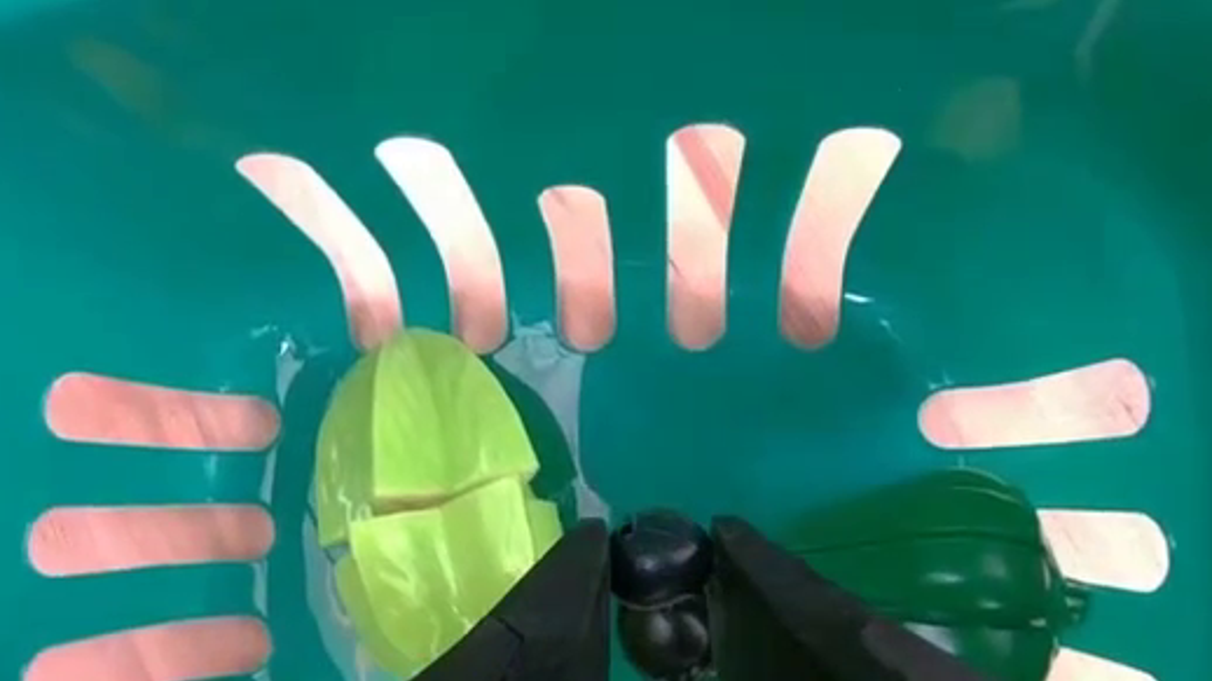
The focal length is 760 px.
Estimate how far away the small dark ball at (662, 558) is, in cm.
9.8
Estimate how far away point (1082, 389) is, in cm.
14.0
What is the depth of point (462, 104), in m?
0.120
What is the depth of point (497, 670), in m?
0.064
